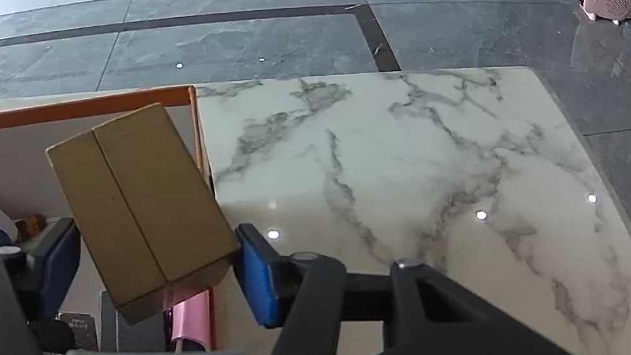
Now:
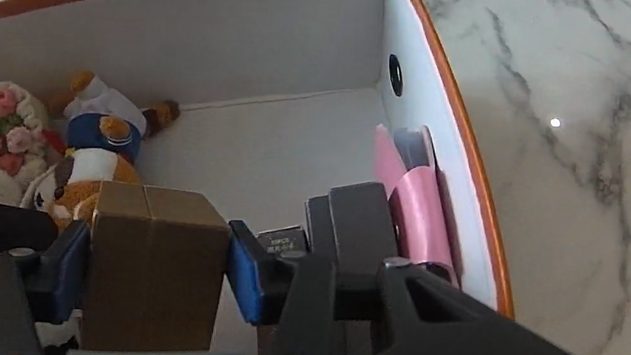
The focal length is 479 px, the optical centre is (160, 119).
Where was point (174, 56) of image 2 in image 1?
[36, 179]
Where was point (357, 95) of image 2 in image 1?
hidden
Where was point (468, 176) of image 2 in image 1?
hidden
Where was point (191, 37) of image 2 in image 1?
[47, 165]
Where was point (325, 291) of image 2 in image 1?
on the gripper
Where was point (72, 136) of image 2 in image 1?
out of view
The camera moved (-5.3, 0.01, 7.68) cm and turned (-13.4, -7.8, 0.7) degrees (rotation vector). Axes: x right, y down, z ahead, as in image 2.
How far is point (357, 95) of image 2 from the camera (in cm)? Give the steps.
Same point in image 1: hidden, so can't triangulate
Estimated depth ≈ 29.0 cm
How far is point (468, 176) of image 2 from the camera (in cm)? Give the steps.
Same point in image 1: hidden, so can't triangulate
Estimated depth ≈ 13.4 cm
